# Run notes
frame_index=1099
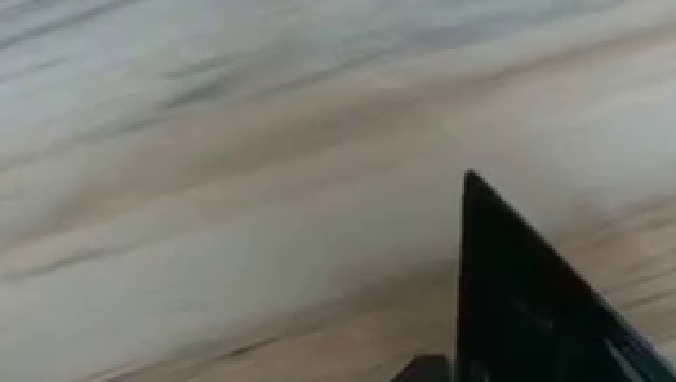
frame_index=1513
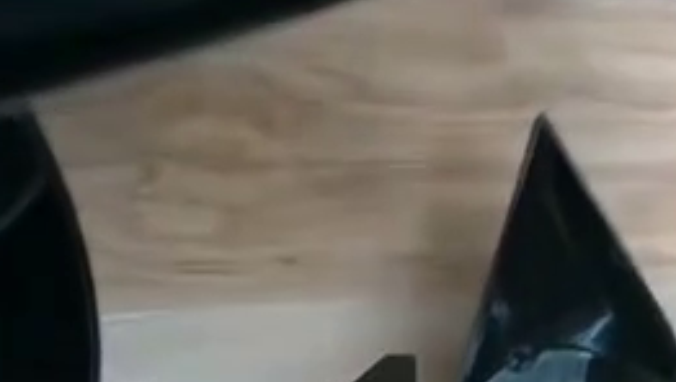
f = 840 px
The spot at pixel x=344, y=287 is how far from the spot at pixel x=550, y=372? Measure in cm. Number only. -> 3.3
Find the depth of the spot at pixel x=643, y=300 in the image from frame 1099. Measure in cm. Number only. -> 11.4
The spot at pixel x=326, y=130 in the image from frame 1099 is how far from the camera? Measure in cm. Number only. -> 10.8
